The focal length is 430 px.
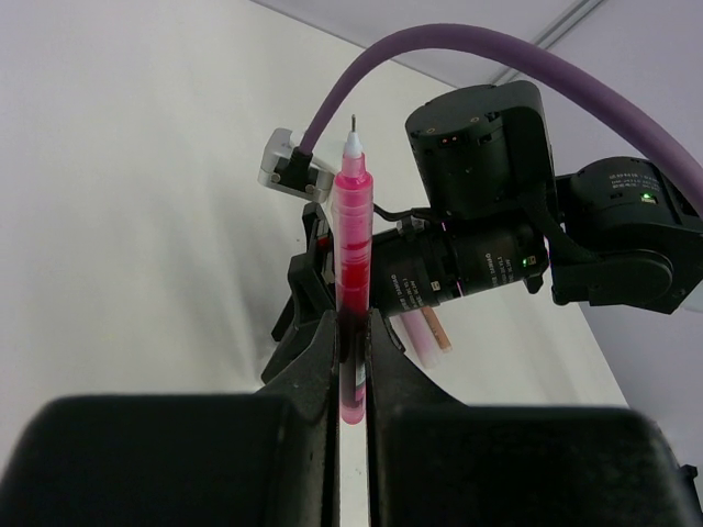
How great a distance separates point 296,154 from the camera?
0.734 ft

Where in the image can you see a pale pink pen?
(419,333)

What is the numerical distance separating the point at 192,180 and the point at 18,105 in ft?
0.424

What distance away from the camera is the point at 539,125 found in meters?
0.200

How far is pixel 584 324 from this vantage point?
745 mm

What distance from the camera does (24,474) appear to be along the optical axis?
1.25 inches

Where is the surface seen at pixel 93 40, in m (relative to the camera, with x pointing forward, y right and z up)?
(0.377, -0.234, 0.200)

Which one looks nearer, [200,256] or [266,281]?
[200,256]

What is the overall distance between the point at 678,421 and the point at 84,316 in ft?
2.853

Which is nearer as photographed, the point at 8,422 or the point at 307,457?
the point at 307,457

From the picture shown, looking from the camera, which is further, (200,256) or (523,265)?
(200,256)

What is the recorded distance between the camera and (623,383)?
77.1 centimetres

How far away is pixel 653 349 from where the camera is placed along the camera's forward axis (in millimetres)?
737

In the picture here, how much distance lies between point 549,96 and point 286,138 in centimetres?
80.3

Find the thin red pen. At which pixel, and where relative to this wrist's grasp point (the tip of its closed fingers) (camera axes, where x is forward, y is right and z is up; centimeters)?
[352,254], offset (-3.8, 0.0, 2.2)

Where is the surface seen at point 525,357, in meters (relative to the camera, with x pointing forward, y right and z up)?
(0.580, 0.227, -0.125)

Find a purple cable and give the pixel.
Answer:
[439,37]

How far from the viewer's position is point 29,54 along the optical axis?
1.096ft

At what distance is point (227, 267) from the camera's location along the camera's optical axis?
0.360 metres

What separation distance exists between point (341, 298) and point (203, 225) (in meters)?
0.274
